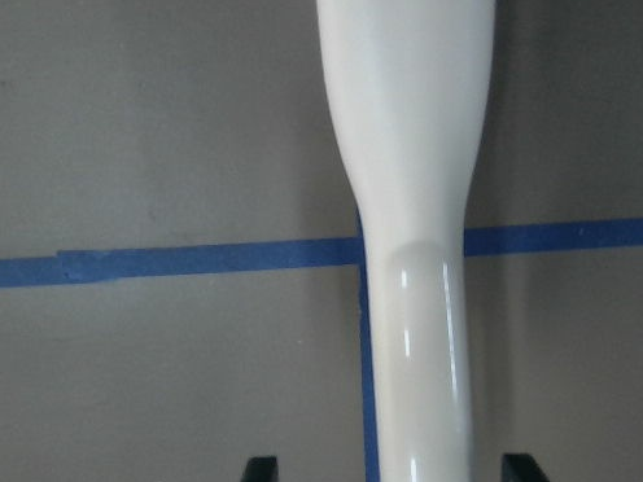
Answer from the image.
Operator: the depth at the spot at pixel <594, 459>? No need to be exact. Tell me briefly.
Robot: Roughly 22 centimetres from the viewpoint.
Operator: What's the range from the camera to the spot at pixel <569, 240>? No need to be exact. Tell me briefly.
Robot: It's about 20 centimetres away.
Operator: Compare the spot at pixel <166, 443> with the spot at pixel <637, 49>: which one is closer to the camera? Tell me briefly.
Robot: The spot at pixel <637, 49> is closer.
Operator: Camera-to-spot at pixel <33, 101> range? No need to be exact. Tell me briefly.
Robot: Looks like 18 centimetres.
